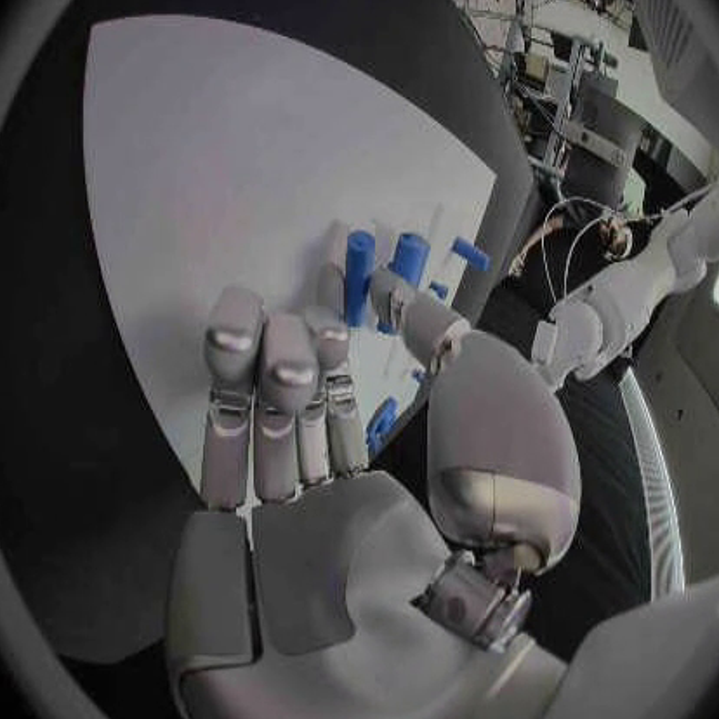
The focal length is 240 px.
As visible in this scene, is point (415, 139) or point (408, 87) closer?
point (408, 87)

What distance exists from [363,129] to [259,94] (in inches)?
2.30

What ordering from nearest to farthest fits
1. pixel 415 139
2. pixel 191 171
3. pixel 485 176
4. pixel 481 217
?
pixel 191 171 < pixel 415 139 < pixel 485 176 < pixel 481 217

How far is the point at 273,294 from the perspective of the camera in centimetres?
11.8

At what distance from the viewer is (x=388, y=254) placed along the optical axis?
0.17 m

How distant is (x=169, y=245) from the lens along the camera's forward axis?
6.9cm

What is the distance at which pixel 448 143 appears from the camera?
14.8cm

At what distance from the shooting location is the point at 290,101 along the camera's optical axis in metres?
0.07

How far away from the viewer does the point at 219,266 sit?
3.51 inches

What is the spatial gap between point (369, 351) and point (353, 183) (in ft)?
0.43

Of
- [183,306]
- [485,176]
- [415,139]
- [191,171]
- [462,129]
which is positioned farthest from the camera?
[485,176]

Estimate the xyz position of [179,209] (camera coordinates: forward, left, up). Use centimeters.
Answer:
(6.5, 6.9, 4.4)

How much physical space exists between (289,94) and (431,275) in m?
0.20

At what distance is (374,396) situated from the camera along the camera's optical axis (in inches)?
11.71

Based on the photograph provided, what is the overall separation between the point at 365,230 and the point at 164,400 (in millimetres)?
143

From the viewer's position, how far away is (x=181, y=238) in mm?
71

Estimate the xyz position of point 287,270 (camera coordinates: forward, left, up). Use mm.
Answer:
(116, 39, 38)

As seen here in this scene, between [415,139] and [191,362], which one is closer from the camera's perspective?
[191,362]

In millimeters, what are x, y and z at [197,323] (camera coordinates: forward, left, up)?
(94, 77, 12)

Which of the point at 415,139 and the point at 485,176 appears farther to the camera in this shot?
the point at 485,176

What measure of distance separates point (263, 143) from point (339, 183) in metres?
0.05

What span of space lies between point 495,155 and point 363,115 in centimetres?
24.4

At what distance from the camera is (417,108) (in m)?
0.11
